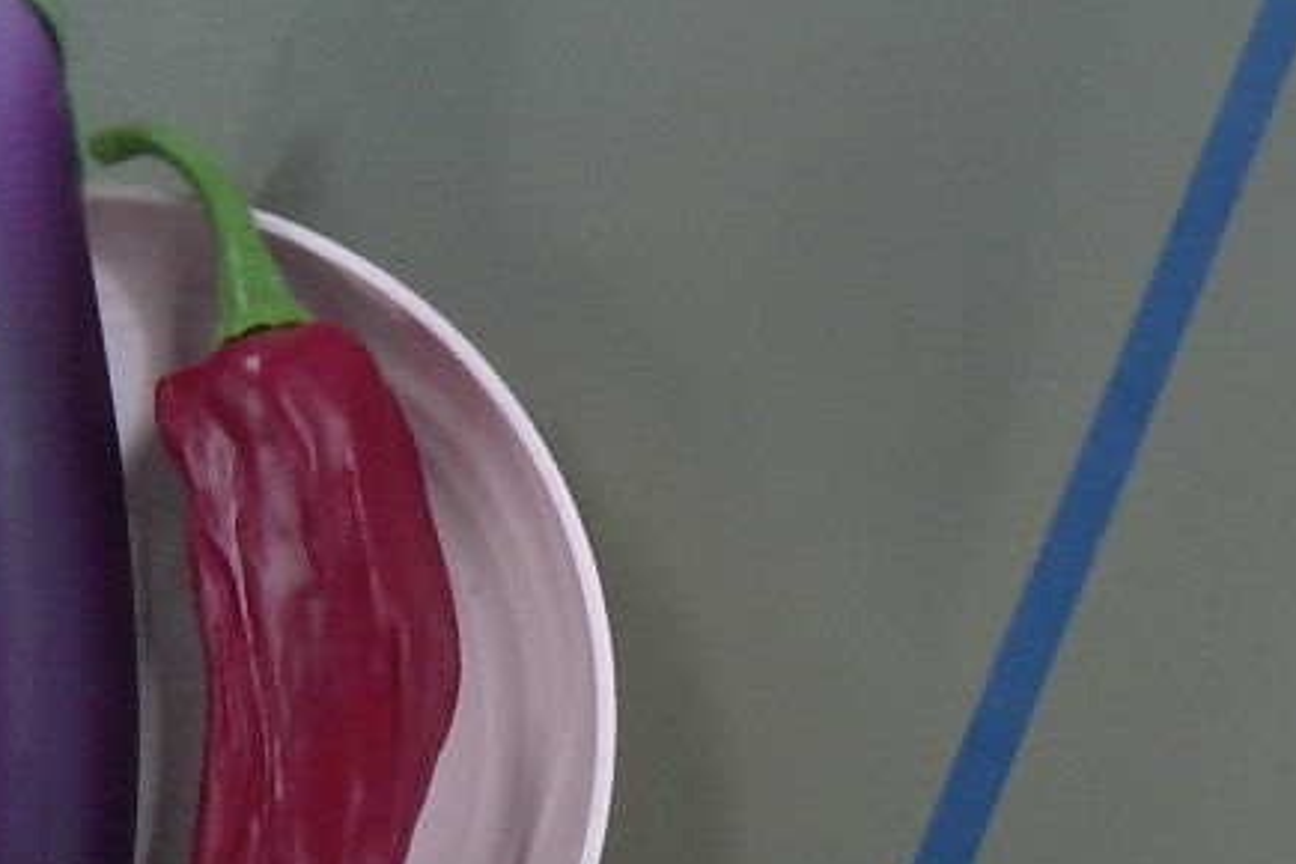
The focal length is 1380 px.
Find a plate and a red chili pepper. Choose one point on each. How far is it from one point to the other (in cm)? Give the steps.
Plate: pixel (504, 856), depth ≈ 23.8 cm
Red chili pepper: pixel (326, 606), depth ≈ 22.1 cm
Offset across the image ≈ 5.1 cm
Depth offset = 23.8 − 22.1 = 1.7 cm
Straight-line distance = √(offset across the image² + depth offset²) = √(5.1² + 1.7²) = 5.4 cm
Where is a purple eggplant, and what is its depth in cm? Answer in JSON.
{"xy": [1, 621], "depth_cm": 21.2}
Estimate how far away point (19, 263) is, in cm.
21.3
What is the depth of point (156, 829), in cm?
24.7
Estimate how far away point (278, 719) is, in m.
0.22
